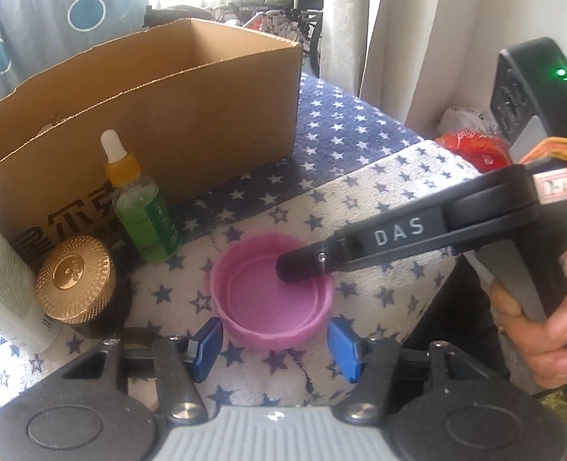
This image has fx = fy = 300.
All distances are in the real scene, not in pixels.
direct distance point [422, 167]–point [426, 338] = 18.6 centimetres
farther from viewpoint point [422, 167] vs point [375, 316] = Point [422, 167]
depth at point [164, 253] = 19.5 centimetres
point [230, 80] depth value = 18.3 centimetres
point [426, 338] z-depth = 16.9 centimetres
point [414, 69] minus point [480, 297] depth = 74.9 centimetres
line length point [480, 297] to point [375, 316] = 9.1 centimetres
